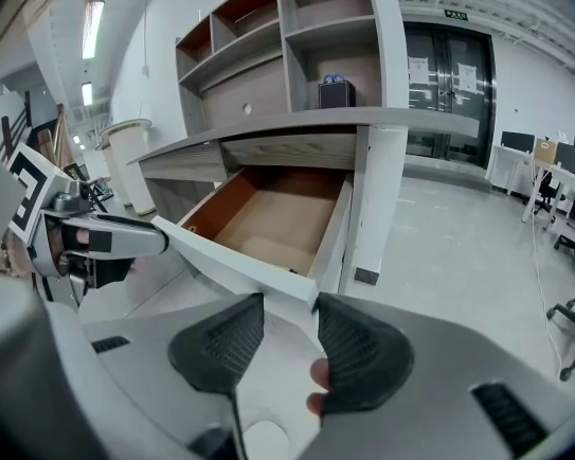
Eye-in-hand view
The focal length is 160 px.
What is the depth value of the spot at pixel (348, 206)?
155 millimeters
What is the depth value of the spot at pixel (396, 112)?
73 millimeters
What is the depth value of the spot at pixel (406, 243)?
940 millimeters
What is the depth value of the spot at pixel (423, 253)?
835 millimeters
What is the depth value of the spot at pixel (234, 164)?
248 millimeters
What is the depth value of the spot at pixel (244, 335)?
88 millimeters
